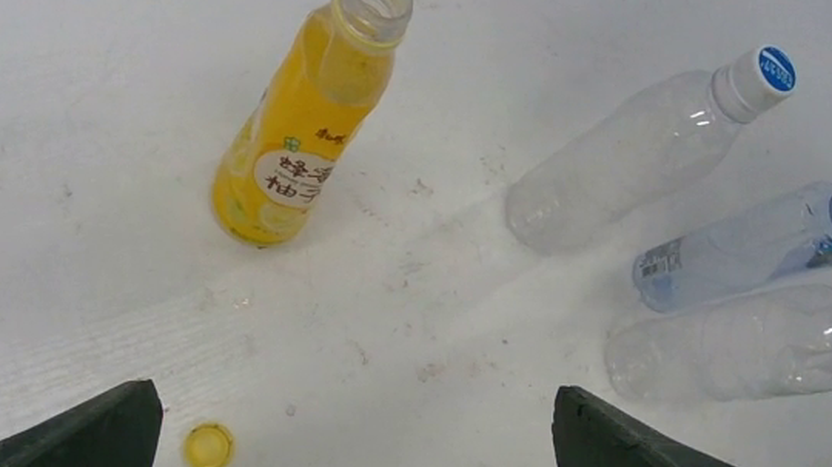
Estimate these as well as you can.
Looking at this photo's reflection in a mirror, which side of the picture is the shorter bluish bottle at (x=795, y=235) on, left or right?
left
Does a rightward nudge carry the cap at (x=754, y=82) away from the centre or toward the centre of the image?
away from the centre
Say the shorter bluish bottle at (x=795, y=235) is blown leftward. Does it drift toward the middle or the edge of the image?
the middle
